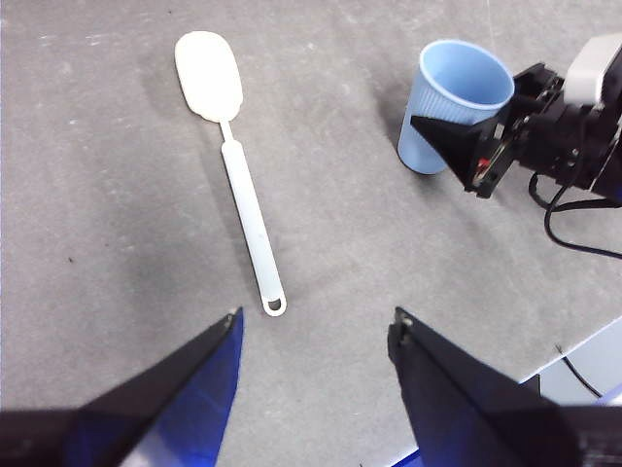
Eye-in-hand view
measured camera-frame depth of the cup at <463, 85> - 43.2 centimetres
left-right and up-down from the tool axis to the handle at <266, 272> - 4.5 centimetres left and 9.0 centimetres down
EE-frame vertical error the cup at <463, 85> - 5.6 centimetres up
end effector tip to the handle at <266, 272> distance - 25.3 centimetres
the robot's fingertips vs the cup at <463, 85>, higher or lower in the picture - lower
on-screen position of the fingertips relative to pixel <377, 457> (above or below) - above
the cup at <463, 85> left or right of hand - right
